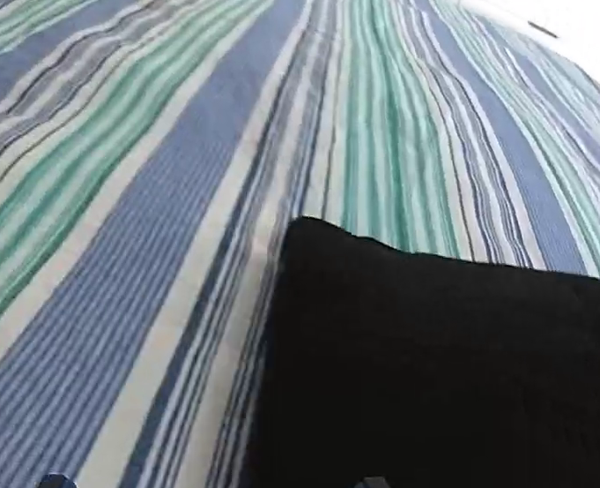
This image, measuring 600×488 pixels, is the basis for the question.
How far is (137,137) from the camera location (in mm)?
387

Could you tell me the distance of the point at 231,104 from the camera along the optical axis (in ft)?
1.548

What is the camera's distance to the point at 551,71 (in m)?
1.223

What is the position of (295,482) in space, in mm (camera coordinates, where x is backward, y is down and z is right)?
(-182, 84, 0)

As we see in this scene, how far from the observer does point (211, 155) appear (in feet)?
1.299

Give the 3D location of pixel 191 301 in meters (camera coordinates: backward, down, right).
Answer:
(-0.261, 0.028, -0.053)

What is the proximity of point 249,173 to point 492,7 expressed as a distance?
220.8 cm

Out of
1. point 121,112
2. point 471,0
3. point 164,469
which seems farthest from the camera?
point 471,0

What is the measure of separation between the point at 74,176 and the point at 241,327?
163mm

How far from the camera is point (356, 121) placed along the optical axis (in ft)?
1.721

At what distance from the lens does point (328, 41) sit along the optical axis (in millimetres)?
739

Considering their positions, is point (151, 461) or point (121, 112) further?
point (121, 112)

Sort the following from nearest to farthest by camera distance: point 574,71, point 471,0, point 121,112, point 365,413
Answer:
point 365,413 → point 121,112 → point 574,71 → point 471,0

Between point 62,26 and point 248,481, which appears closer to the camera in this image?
point 248,481

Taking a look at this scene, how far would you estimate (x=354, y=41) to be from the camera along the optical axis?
0.791 m

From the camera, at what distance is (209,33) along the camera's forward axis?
61.3cm

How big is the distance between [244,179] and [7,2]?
1.445 ft

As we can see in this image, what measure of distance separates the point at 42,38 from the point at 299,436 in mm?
495

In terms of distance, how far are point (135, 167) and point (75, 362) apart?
7.18 inches

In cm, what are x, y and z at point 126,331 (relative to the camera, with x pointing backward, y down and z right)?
(-23.0, 3.8, -7.7)

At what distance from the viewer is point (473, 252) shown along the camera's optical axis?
1.330 feet

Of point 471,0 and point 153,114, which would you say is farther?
point 471,0

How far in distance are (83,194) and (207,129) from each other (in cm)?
13.8
